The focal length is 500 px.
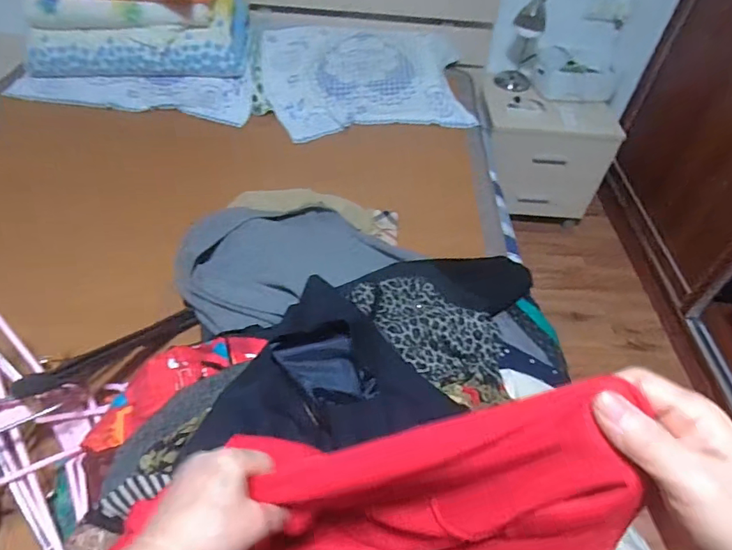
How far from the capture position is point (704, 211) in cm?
152.2

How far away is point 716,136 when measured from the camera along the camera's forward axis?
58.17 inches

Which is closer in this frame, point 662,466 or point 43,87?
point 662,466

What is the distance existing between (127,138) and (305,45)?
612 mm

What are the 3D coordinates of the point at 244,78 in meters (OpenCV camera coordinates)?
(-0.365, -0.585, 1.475)

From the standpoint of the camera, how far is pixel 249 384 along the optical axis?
2.250 ft

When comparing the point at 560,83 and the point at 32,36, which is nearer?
the point at 32,36

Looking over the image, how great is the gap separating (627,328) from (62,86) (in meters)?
1.890

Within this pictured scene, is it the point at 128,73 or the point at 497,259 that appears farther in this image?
the point at 128,73

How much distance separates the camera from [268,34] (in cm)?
157.8

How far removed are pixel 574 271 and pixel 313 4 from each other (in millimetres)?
1308

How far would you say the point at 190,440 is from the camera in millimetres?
622

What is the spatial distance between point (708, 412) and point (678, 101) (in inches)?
67.73

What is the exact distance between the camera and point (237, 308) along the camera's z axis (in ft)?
2.913

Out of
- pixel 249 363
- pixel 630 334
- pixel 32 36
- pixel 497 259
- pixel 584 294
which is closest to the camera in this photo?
pixel 249 363

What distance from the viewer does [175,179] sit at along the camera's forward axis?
5.020 feet

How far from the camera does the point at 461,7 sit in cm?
169.0

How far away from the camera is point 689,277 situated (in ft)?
5.071

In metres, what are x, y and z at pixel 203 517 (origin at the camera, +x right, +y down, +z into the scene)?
(-0.104, 0.156, 0.315)

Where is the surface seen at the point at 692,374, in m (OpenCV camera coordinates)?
(0.992, 0.301, 1.525)

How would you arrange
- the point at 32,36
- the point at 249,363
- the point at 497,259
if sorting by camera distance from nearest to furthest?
1. the point at 249,363
2. the point at 497,259
3. the point at 32,36

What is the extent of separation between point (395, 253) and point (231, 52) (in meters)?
0.847

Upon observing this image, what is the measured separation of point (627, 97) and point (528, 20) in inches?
18.59
